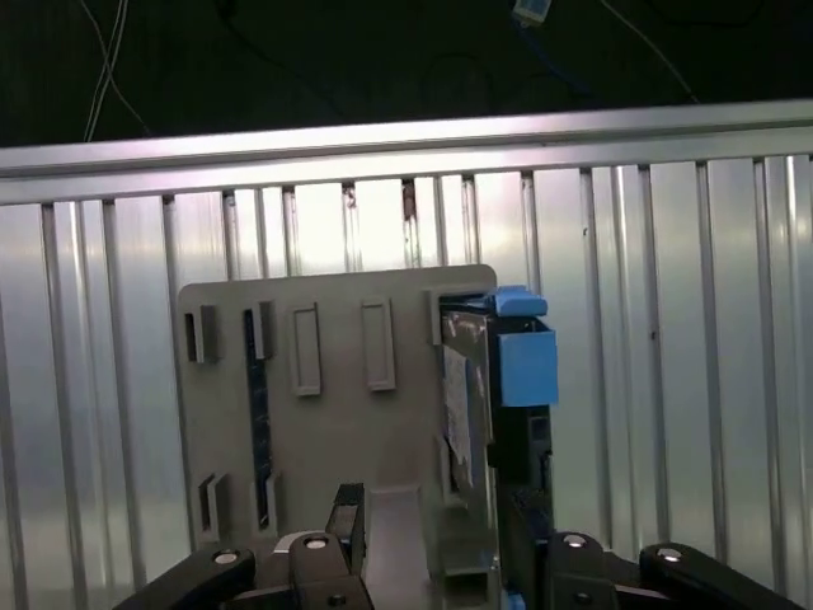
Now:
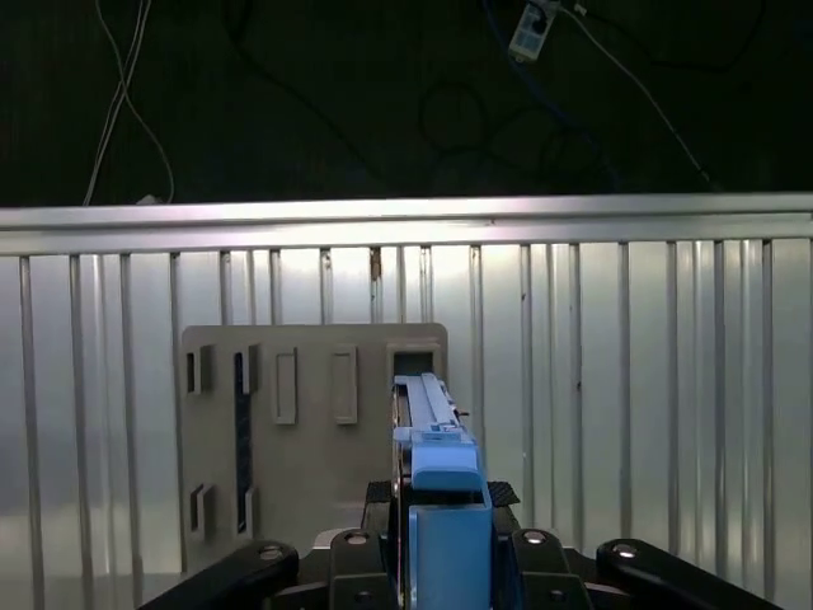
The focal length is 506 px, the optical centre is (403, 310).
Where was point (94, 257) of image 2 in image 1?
[71, 205]
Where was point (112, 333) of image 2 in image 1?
[96, 296]
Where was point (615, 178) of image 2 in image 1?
hidden
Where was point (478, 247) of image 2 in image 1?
[529, 174]
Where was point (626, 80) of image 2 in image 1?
[639, 41]
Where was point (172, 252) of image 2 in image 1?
[164, 195]
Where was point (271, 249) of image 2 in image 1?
[283, 187]
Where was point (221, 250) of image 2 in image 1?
[224, 191]
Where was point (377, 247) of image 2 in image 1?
[410, 178]
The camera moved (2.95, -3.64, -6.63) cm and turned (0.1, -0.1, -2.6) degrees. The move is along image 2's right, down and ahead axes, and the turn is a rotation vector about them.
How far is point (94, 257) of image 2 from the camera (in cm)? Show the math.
In image 1: (71, 205)
Lens distortion: small
With the camera's turn undone = (71, 205) rotated by (-0.1, 0.1, 2.6) degrees = (77, 191)
Parallax in y = 191 − 257 = -66 px
Pixels from centre = 191 − 310 = -119 px
Depth = (focal length × move down − pixels from centre × move ahead) ÷ parallax = (506 × (-3.64) − (-119) × (-6.63)) ÷ (-66) = (-1841.84 − 788.97) ÷ (-66) = -2630.81 ÷ (-66) = 39.9 cm
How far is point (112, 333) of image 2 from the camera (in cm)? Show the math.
In image 1: (96, 296)
Lens distortion: small
With the camera's turn undone = (96, 296) rotated by (-0.1, 0.1, 2.6) degrees = (98, 283)
Parallax in y = 283 − 333 = -50 px
Pixels from centre = 283 − 310 = -27 px
Depth = (focal length × move down − pixels from centre × move ahead) ÷ parallax = (506 × (-3.64) − (-27) × (-6.63)) ÷ (-50) = (-1841.84 − 179.01) ÷ (-50) = -2020.85 ÷ (-50) = 40.4 cm
